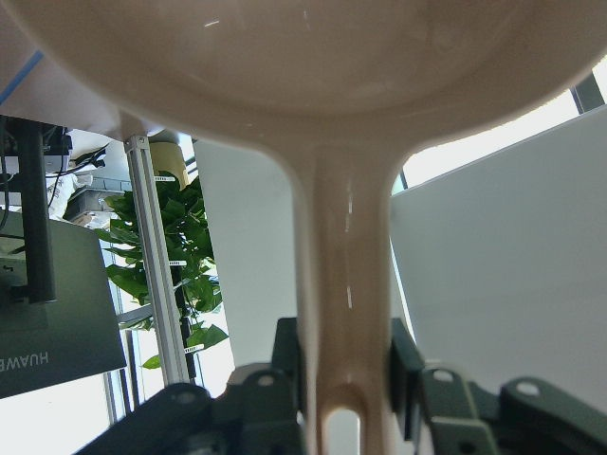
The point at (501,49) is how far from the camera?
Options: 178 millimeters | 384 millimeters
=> 178 millimeters
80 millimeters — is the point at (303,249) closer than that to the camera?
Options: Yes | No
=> No
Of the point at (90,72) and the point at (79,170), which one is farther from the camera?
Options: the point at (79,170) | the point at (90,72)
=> the point at (79,170)
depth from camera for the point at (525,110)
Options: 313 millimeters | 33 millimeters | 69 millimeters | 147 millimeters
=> 147 millimeters
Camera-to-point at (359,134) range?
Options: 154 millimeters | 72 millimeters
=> 154 millimeters
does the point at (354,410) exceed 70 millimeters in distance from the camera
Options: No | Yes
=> Yes
